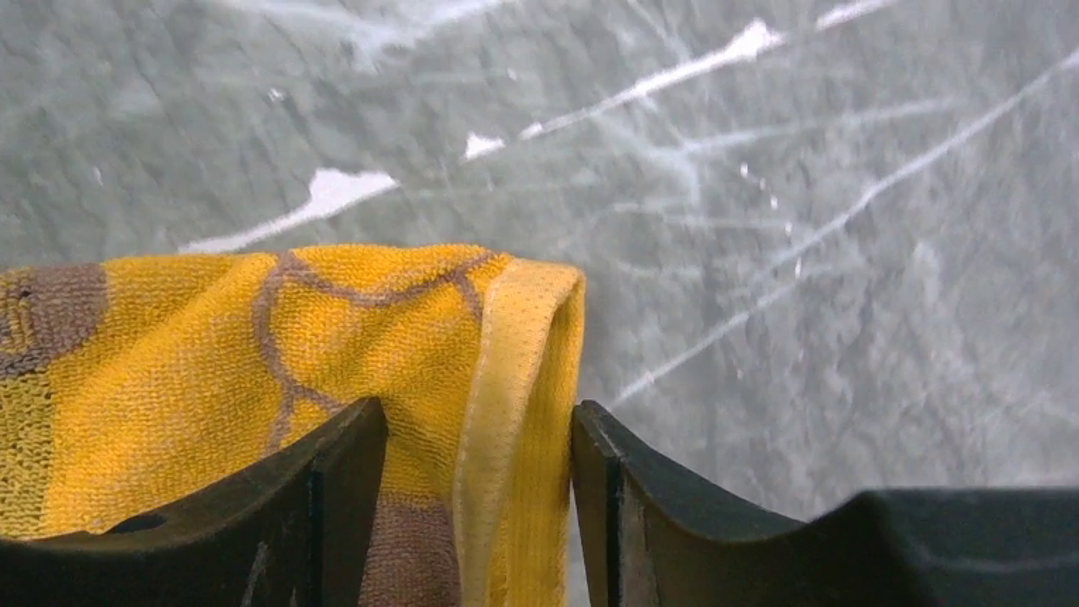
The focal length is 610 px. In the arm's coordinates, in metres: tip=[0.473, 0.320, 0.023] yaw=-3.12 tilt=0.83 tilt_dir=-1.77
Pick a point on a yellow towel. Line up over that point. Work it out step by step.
Yellow towel: at (99, 381)
Going straight down, the gripper lands at: (475, 412)
Offset right in the image ≈ -0.083 m
Offset up in the image ≈ 0.010 m
Image right, in the arm's axes = (cos(yaw), sin(yaw)) = (cos(-3.12), sin(-3.12)) = (-1.000, -0.022)
Image up, in the arm's axes = (-sin(yaw), cos(yaw)) = (0.022, -1.000)
Move = offset right · image right + offset up · image up = -0.083 · (-1.000, -0.022) + 0.010 · (0.022, -1.000) = (0.083, -0.008) m
Target = tip + move = (0.473, 0.320) + (0.083, -0.008) = (0.556, 0.312) m
Length of the move = √(0.083² + (-0.008)²) = 0.083 m
Lined up to begin with (within 0.02 m)? 0.083 ≥ 0.02, so no
